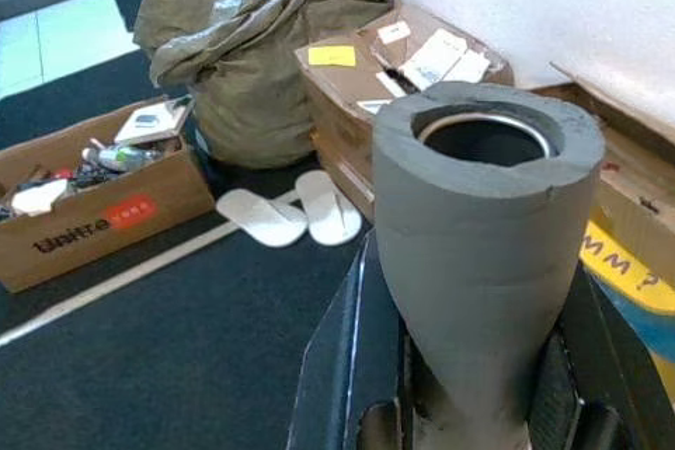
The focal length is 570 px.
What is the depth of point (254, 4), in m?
1.184
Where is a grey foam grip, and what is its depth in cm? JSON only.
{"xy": [480, 237], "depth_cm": 6.0}
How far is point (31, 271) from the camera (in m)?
1.156
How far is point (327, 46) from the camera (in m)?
1.156
